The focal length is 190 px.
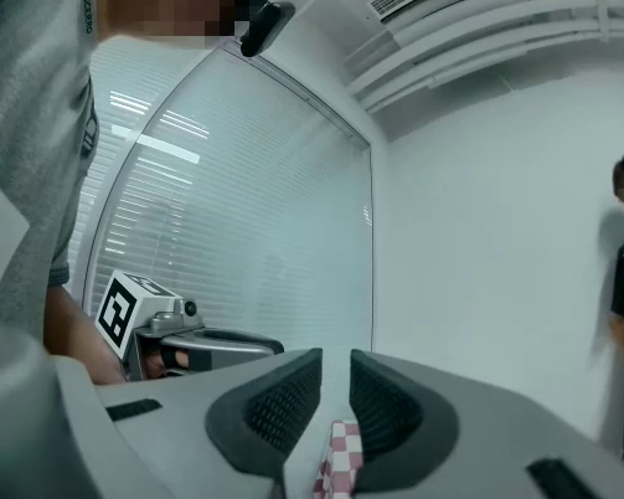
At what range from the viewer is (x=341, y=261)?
83.0cm

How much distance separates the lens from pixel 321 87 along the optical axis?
993 millimetres

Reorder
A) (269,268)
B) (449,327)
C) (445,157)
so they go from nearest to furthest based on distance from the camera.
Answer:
1. (269,268)
2. (449,327)
3. (445,157)

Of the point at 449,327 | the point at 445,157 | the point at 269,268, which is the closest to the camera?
the point at 269,268

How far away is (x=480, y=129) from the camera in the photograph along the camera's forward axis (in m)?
0.837

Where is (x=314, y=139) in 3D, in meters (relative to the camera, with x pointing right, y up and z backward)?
(0.003, 0.548, -0.876)

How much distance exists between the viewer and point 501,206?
2.318 ft

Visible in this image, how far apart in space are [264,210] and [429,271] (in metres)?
0.948

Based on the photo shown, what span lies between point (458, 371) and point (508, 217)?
86.4 cm

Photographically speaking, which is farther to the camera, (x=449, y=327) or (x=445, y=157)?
(x=445, y=157)

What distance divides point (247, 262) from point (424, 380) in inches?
22.57

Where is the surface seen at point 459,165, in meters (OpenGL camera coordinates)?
(0.918, 0.554, -0.935)

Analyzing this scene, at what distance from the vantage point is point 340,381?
69.2 cm

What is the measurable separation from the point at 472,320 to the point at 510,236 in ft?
1.598

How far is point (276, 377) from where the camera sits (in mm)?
71

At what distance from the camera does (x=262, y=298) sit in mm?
581

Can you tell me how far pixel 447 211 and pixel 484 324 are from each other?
67.8 centimetres

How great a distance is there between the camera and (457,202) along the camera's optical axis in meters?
0.916

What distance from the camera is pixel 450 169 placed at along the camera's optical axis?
97.9cm

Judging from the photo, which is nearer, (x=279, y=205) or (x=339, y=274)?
(x=279, y=205)

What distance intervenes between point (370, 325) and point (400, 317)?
30.6 cm

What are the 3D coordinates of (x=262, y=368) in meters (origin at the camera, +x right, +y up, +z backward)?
(-0.025, -0.056, -0.080)

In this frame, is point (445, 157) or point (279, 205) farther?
point (445, 157)
